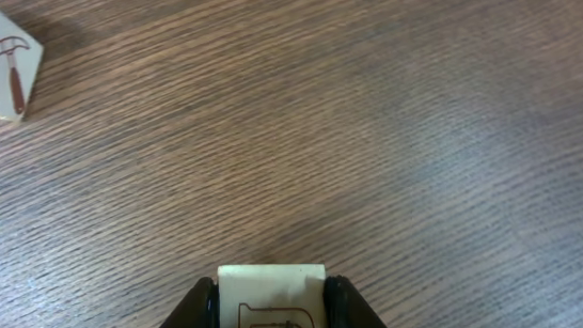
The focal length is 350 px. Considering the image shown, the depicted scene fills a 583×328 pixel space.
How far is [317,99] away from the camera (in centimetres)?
14.1

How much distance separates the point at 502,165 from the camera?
149 mm

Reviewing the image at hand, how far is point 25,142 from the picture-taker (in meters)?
0.124

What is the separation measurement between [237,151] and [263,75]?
3.2 centimetres

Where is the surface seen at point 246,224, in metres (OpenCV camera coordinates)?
(-0.018, 0.023, 0.132)

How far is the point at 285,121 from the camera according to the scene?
13.9 centimetres

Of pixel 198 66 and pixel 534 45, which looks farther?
pixel 534 45

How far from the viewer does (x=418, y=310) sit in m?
0.137

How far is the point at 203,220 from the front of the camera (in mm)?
130

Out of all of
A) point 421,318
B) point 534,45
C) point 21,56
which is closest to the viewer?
point 21,56

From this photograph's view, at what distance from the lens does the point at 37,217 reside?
12.2 cm

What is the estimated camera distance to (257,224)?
133 mm

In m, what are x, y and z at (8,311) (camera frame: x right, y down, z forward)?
(-0.102, 0.053, 0.117)

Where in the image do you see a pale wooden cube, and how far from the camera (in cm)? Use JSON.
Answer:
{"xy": [271, 314], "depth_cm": 8.6}

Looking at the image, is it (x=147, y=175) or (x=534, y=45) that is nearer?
(x=147, y=175)

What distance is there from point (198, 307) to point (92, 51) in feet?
0.363

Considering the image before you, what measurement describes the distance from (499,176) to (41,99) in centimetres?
18.6

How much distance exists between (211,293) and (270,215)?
52 mm
